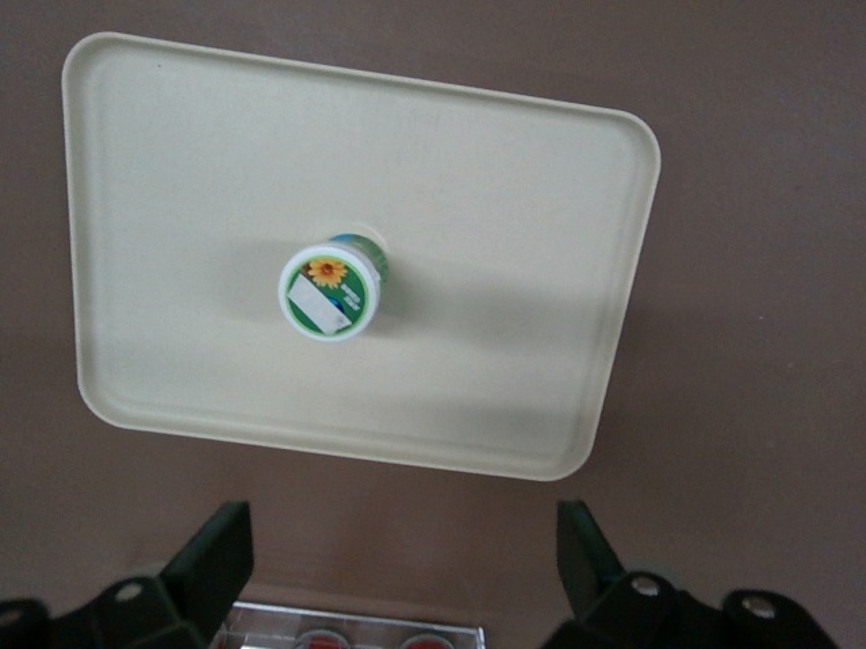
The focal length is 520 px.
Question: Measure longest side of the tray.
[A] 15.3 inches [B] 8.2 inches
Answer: [A] 15.3 inches

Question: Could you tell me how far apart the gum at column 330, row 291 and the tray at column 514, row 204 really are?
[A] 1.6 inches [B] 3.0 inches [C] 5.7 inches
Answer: [C] 5.7 inches

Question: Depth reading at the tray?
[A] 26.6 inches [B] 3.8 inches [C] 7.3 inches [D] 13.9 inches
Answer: [D] 13.9 inches

